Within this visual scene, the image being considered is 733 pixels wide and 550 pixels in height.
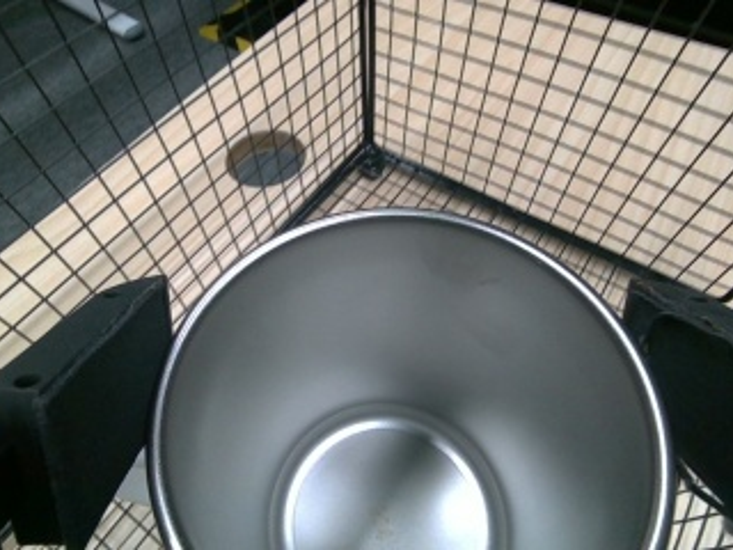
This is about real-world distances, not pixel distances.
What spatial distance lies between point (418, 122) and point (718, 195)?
179mm

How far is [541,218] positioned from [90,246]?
248 millimetres

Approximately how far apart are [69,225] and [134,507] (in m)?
0.169

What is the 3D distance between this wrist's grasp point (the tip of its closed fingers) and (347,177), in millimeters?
190

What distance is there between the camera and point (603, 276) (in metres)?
0.255

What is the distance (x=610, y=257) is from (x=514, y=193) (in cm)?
5.9

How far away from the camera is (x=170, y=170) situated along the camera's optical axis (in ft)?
1.003

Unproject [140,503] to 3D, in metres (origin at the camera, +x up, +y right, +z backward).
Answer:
(-0.089, -0.089, -0.191)

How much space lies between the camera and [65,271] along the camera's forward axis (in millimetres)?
263

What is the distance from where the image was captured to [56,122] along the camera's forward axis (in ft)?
4.245

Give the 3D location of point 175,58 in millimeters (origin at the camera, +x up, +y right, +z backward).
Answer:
(650, -575, -1468)

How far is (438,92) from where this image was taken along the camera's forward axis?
0.345 meters

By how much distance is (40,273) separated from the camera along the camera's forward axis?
10.26 inches

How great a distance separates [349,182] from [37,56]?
65.94 inches

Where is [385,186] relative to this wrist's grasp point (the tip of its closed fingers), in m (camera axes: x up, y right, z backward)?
(0.059, 0.005, -0.176)

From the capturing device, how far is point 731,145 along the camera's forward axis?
0.311 metres

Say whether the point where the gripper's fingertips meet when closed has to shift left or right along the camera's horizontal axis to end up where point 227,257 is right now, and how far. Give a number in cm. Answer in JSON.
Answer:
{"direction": "left", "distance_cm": 8.0}

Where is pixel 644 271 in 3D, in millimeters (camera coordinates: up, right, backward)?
(2, 140, -253)

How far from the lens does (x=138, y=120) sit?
127.5cm

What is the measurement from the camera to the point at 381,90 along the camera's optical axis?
0.348 metres

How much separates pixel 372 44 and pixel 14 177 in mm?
1271

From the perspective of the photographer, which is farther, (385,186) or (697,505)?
(385,186)

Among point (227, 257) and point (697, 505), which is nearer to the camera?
point (697, 505)

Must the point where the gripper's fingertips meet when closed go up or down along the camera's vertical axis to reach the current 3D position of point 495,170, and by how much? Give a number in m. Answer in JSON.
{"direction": "up", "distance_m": 0.070}
